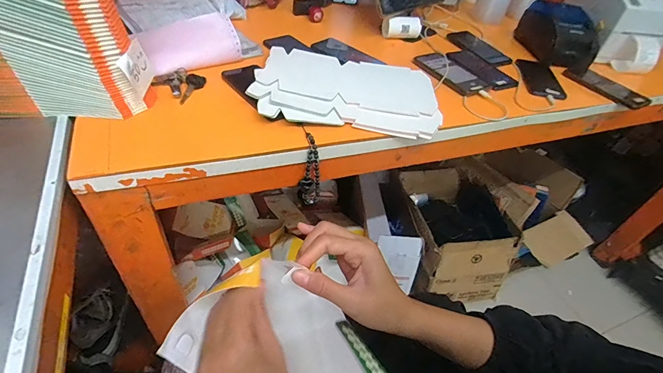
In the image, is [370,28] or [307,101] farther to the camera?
[370,28]

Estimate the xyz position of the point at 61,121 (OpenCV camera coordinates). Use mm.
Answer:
(-385, -93, 513)

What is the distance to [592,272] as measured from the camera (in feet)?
4.831

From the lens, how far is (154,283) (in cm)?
62.5

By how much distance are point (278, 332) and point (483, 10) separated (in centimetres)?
116.4

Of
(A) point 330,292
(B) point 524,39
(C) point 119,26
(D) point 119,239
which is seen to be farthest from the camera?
(B) point 524,39

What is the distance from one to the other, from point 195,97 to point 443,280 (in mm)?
821

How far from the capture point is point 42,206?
15.89 inches

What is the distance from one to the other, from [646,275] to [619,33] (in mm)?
981

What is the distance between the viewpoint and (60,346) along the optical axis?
37.1cm

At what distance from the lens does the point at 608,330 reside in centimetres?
129.9

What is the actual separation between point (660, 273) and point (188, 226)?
1.662 meters

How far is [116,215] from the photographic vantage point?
497mm

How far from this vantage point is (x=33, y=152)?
481mm

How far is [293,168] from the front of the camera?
1.833ft

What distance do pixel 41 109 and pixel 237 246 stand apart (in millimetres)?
566

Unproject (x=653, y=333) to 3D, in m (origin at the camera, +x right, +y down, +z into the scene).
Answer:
(1.133, 0.516, 1.264)

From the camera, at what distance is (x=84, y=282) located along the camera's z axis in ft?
3.188

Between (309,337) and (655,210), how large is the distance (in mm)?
1597

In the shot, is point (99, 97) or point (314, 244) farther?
point (99, 97)

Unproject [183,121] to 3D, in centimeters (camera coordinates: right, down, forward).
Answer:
(-22.7, -10.0, 55.2)

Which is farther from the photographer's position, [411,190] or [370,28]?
[411,190]

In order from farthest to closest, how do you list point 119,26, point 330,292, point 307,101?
point 307,101, point 119,26, point 330,292
